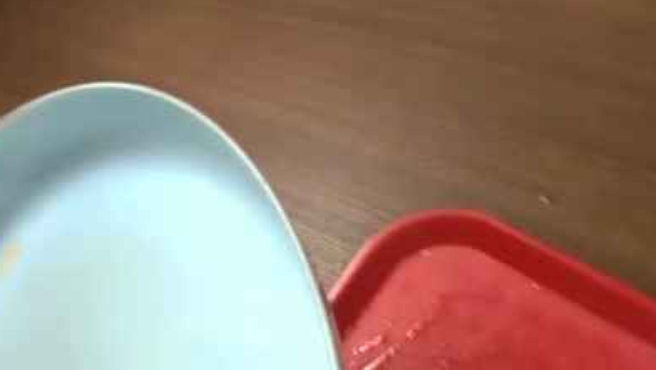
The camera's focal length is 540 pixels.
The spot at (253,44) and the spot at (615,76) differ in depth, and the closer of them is the spot at (615,76).
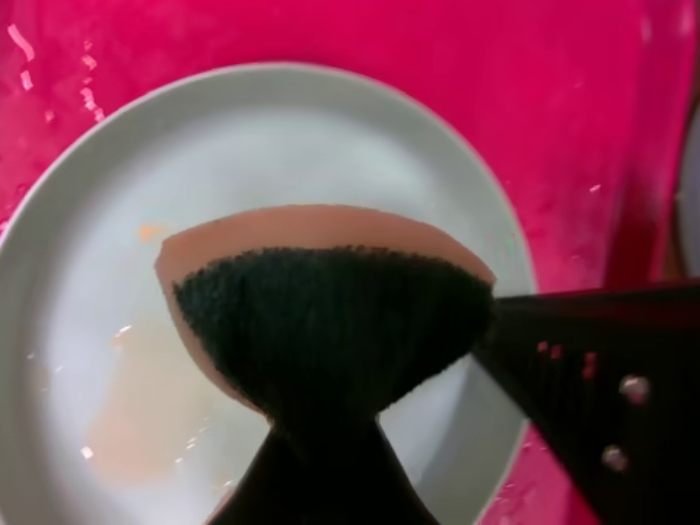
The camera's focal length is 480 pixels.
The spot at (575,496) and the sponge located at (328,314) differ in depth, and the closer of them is the sponge located at (328,314).
